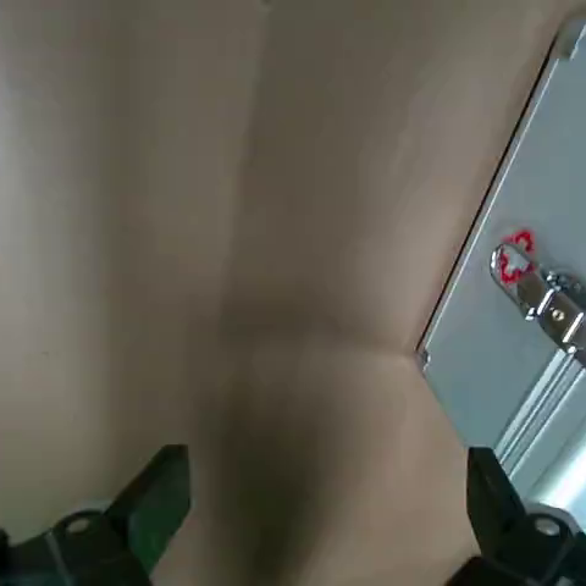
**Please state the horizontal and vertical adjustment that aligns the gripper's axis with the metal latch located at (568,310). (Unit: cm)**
10.8 to the right; 3.7 up

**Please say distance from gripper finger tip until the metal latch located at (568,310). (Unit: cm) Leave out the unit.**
13.6

